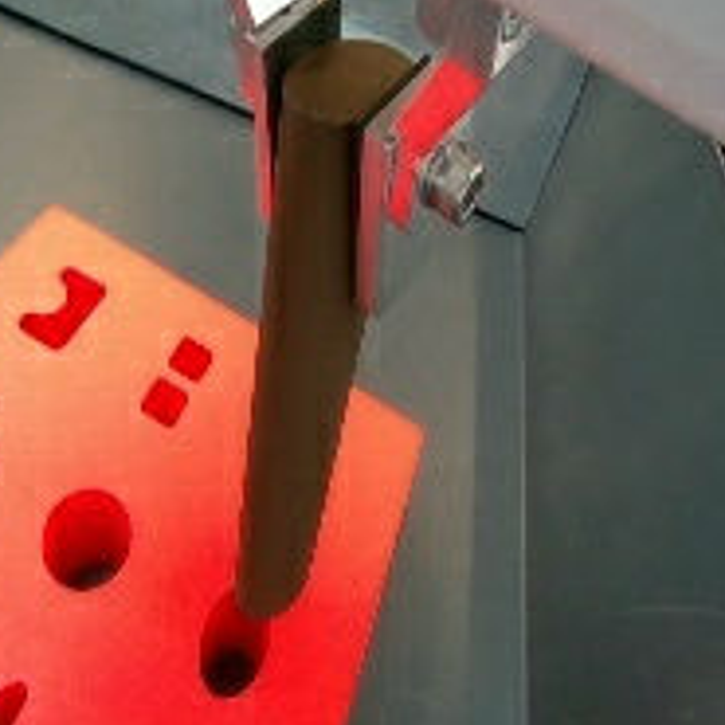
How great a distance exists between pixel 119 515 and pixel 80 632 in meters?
0.044

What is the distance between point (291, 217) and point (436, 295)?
336 millimetres

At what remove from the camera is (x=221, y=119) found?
0.504m

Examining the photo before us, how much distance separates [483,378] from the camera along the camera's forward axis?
428 millimetres

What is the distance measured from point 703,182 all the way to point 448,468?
0.185 metres

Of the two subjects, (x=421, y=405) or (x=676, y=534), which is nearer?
(x=676, y=534)

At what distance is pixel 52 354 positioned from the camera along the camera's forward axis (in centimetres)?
28.1

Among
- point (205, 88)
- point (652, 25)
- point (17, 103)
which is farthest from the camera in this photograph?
point (205, 88)

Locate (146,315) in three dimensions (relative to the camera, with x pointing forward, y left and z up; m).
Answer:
(0.309, 0.112, 0.018)

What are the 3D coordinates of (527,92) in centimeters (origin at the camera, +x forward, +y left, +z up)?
(52.7, -13.7, 17.1)

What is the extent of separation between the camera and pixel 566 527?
13.49 inches

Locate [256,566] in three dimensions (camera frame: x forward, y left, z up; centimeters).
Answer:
(20.8, 3.6, -5.2)

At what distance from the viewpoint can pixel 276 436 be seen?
17.1 centimetres

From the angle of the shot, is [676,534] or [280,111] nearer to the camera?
[280,111]

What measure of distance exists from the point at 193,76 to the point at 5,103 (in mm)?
149

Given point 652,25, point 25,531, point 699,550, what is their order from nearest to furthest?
point 652,25 < point 25,531 < point 699,550

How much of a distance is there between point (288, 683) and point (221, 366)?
4.87 inches

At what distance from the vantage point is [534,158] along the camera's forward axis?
1.730ft

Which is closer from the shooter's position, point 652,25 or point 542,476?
point 652,25

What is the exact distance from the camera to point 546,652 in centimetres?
31.8

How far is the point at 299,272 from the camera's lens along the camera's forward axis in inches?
5.48

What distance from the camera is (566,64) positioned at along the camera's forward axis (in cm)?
52.8

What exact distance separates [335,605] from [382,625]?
2.51 inches
